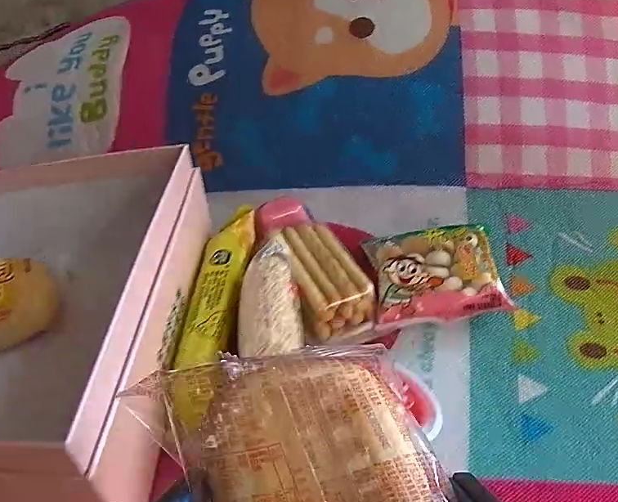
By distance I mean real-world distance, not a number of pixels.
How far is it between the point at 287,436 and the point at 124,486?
12.2 centimetres

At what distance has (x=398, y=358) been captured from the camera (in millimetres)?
283

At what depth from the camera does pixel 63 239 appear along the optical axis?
0.358m

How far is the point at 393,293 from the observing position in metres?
0.297

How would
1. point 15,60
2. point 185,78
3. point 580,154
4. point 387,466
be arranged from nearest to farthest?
1. point 387,466
2. point 580,154
3. point 185,78
4. point 15,60

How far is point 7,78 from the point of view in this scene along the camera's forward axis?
1.526 feet

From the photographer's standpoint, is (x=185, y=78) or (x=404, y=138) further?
(x=185, y=78)

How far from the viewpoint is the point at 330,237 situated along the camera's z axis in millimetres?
326

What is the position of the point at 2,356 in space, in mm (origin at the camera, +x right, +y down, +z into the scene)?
(-170, 53, 305)

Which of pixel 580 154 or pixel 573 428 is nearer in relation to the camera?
pixel 573 428

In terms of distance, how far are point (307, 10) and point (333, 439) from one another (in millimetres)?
345

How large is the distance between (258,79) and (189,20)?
0.082 m

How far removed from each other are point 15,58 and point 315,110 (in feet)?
0.996

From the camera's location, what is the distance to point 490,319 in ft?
0.973

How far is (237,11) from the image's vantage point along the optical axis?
41.5 cm

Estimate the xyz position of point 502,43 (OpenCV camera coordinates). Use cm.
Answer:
(12.1, -13.5, 36.3)

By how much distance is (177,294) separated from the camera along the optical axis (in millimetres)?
294

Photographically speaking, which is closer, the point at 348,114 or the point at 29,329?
the point at 29,329

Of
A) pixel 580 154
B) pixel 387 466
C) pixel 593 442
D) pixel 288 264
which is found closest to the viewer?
pixel 387 466

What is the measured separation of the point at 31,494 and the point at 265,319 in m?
0.123

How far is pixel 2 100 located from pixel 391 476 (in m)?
0.466

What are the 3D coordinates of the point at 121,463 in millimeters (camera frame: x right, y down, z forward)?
(-71, 78, 213)

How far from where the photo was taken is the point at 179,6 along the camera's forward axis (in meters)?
0.436
